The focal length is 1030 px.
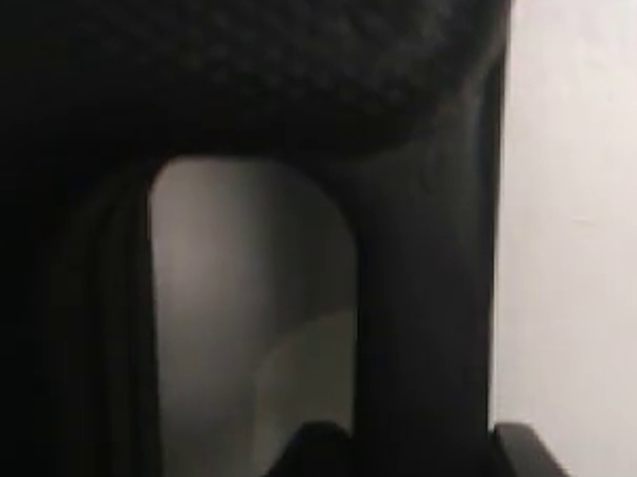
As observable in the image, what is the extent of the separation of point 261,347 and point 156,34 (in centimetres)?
7.5

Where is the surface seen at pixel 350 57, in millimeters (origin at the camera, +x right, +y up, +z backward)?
(2, 12, -71)

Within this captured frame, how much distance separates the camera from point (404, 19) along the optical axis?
0.230 ft

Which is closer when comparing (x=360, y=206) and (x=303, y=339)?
(x=360, y=206)

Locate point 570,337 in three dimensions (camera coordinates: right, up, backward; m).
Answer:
(0.034, -0.014, -0.139)

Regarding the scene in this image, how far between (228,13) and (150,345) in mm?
72

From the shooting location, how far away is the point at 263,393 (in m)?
0.142

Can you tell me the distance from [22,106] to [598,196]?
0.083 m

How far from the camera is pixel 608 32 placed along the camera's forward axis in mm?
128

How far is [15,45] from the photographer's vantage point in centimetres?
7.2

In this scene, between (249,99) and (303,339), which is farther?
(303,339)

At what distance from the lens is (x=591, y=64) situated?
0.424 feet

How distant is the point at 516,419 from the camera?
5.61 inches

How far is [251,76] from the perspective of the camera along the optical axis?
0.072 metres

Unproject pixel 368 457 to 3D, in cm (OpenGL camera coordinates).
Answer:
(0.5, -2.0, -9.5)

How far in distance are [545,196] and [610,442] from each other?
0.123 ft

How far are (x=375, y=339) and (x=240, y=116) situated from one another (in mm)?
28

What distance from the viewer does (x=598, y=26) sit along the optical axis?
128mm

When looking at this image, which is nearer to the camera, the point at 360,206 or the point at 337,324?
the point at 360,206

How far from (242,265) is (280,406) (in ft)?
0.068

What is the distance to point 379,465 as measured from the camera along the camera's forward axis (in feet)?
0.312
